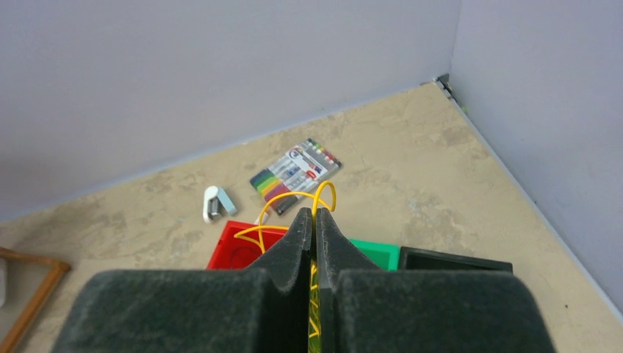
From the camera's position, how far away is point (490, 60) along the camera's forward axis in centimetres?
51.0

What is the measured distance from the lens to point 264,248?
45.6 centimetres

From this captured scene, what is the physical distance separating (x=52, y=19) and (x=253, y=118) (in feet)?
1.048

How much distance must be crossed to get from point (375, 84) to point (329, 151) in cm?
16.9

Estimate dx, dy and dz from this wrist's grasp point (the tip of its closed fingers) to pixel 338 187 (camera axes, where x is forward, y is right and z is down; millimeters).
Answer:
(394, 37, -5)

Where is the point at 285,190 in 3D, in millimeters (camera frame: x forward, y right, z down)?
(552, -55, 14)

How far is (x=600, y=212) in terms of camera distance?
380 mm

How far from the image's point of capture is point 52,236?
0.618 metres

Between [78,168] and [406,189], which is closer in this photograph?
[406,189]

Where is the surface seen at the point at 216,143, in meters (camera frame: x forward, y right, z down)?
(0.653, -0.207, -0.078)

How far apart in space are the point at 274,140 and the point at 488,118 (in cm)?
39.8

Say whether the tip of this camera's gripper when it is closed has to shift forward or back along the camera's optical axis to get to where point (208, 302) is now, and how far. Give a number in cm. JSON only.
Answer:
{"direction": "back", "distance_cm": 11.7}

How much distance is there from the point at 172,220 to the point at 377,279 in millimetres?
611

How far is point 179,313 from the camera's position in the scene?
1.25 inches

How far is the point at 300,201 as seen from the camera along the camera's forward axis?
21.06 inches

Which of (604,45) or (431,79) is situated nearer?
(604,45)

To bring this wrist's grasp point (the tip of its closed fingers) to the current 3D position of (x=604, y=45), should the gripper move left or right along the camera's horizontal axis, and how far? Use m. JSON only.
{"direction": "right", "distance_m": 0.289}

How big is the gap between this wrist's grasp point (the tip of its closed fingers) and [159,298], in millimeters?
118

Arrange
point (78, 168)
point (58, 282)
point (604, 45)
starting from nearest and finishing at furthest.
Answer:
point (604, 45)
point (58, 282)
point (78, 168)

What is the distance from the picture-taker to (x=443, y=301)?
1.28 inches

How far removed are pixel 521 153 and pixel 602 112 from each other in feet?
0.533

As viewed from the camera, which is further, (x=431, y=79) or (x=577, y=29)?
(x=431, y=79)

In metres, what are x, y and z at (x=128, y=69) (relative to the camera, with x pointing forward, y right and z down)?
(0.497, -0.297, -0.176)

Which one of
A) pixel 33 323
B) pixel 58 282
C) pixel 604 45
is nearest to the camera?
pixel 604 45

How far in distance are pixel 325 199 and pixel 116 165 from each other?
1.426 feet

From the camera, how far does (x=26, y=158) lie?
57.8 centimetres

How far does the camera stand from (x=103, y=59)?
477mm
